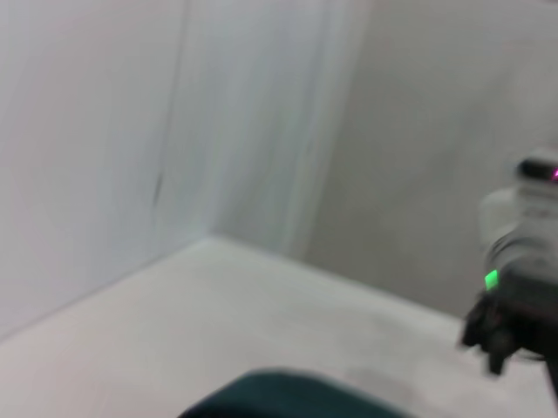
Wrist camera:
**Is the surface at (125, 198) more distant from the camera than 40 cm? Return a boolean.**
true

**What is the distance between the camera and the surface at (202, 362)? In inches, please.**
22.8

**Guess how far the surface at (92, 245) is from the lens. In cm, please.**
60.5

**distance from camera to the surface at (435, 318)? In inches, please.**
33.5

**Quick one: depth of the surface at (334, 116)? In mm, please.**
1456

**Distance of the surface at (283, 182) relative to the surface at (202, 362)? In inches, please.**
27.1

